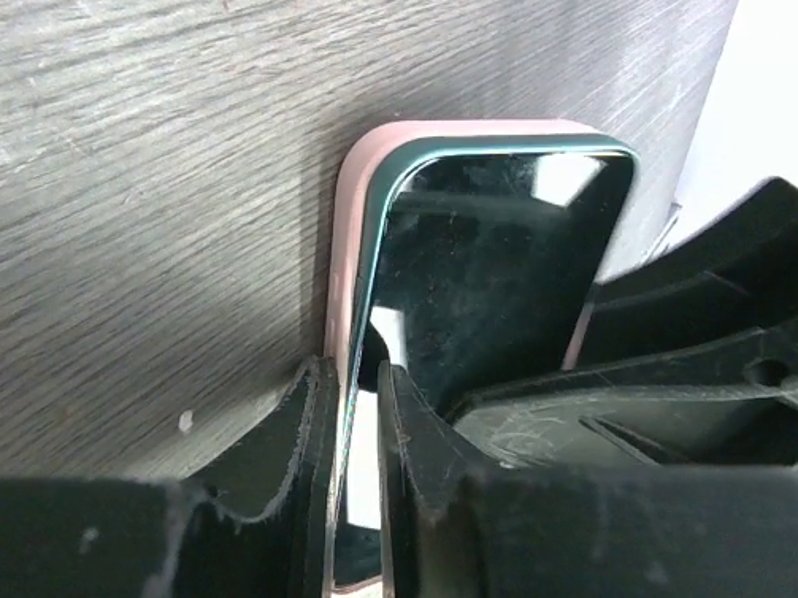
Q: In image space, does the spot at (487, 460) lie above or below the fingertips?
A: below
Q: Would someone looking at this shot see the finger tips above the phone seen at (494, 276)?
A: no
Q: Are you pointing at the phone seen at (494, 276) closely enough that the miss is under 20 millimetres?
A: no
